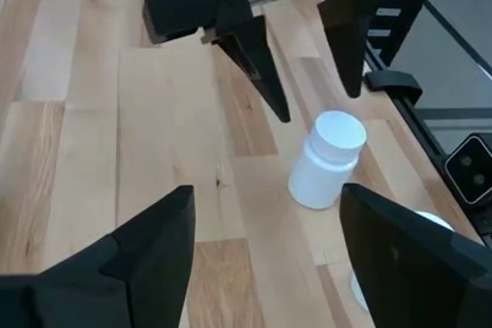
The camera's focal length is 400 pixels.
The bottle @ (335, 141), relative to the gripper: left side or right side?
Right, I think.

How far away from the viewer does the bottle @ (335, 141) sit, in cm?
I'd say 25.9cm.

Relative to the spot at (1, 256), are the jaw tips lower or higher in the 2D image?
The jaw tips are higher in the 2D image.

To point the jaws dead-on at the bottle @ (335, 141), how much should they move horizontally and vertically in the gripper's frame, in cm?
You'd move 5.4cm right and 3.8cm down.

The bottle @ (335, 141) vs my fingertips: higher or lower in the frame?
The bottle @ (335, 141) is higher in the frame.

